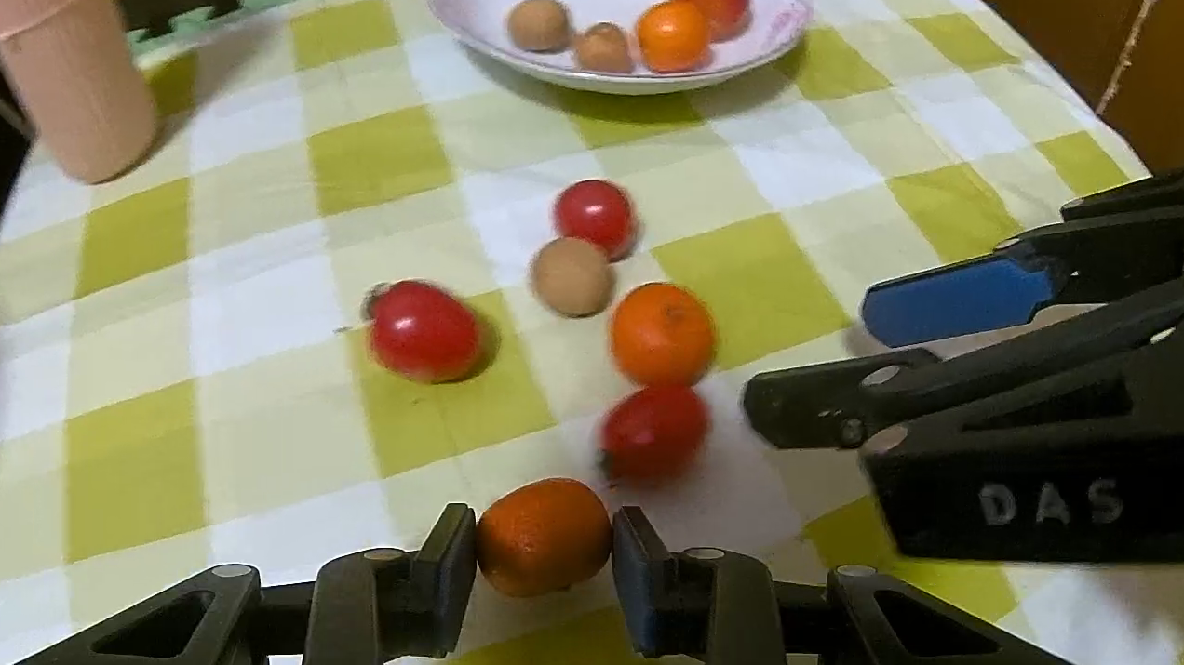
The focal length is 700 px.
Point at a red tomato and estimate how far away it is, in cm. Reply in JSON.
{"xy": [423, 333], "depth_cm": 20.0}
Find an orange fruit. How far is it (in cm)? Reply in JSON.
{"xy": [547, 534], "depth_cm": 14.1}
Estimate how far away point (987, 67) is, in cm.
31.2
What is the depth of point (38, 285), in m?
0.240
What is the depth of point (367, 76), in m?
0.307
